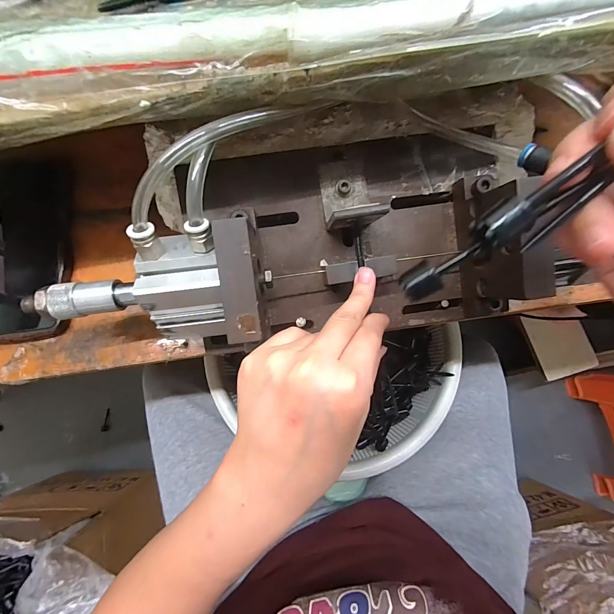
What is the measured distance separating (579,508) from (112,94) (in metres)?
1.060

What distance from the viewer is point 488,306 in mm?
234

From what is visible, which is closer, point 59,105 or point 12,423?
point 59,105

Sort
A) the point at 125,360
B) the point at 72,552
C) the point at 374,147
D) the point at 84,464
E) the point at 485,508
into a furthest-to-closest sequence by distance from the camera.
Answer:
the point at 84,464 > the point at 72,552 > the point at 485,508 > the point at 125,360 > the point at 374,147

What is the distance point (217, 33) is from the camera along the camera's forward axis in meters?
0.149

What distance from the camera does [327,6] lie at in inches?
5.99

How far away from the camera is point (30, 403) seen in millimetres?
935

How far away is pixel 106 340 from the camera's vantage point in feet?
0.890

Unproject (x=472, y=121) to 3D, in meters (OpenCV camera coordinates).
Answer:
(0.136, -0.151, 0.259)

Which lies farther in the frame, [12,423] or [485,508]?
[12,423]

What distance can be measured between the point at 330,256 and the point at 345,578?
0.956 feet

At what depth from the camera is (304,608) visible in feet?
0.724

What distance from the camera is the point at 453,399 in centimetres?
43.6

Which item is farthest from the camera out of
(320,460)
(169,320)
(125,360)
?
(125,360)

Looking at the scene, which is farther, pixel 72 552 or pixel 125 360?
pixel 72 552

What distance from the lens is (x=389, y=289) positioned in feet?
0.831

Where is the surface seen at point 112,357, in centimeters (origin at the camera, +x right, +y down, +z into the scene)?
(-16.4, 4.3, 26.6)

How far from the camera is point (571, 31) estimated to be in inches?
6.54

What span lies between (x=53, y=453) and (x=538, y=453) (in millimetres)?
1434

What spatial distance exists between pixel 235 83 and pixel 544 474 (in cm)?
127.9

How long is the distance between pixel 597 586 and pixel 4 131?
856mm

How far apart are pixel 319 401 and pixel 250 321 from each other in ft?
0.206

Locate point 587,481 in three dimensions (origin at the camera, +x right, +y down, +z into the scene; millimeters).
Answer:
(817, 509, 920)
